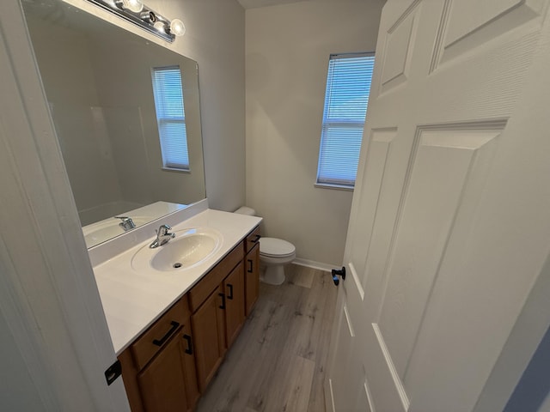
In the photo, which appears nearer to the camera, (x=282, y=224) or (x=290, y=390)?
(x=290, y=390)

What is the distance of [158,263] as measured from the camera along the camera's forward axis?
1188mm

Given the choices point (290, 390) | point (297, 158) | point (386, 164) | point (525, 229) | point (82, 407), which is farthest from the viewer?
point (297, 158)

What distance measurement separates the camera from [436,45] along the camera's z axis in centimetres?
45

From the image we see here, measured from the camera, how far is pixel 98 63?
3.21ft

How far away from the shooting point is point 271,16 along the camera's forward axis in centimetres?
191

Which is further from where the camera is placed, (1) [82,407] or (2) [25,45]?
(1) [82,407]

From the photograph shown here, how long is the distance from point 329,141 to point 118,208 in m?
1.81

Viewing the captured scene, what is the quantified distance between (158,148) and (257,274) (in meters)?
1.19

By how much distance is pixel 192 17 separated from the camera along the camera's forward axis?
1.38 meters

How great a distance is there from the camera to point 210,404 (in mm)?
1252

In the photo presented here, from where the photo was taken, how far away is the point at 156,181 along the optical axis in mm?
1376

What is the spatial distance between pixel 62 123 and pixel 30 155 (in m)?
0.83

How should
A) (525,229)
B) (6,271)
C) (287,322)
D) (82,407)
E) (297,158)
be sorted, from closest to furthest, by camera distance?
1. (525,229)
2. (6,271)
3. (82,407)
4. (287,322)
5. (297,158)

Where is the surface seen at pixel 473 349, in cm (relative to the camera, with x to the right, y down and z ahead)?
(29, 21, 31)

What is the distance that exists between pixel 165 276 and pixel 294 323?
1259 mm

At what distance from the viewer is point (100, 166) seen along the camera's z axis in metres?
1.04

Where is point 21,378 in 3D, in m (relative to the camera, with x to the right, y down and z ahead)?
(-0.42, 0.29, 0.36)

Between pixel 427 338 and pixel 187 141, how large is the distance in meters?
1.63

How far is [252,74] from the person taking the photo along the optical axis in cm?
211

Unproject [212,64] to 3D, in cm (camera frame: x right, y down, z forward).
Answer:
(-48, -109, 165)

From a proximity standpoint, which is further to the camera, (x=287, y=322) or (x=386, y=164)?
(x=287, y=322)

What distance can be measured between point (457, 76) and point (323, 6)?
198cm
